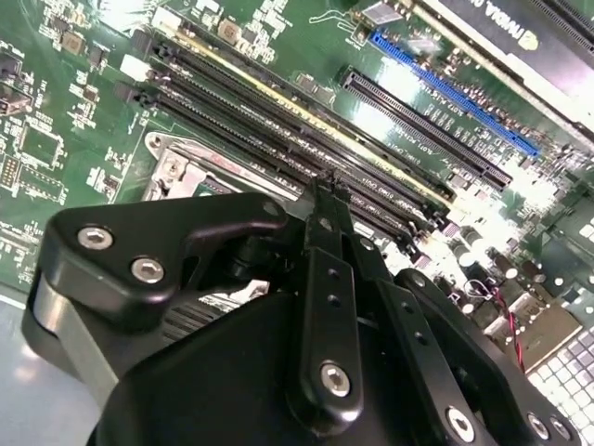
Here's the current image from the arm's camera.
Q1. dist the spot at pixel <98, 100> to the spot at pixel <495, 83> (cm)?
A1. ~15.3 cm

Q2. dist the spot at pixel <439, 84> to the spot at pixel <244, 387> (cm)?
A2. ~13.4 cm

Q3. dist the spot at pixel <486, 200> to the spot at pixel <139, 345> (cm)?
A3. ~17.0 cm

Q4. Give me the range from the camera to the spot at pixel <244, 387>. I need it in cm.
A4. ~6.3 cm

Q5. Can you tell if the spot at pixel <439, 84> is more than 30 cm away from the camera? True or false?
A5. False

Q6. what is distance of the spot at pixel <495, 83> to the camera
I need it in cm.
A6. ~9.4 cm

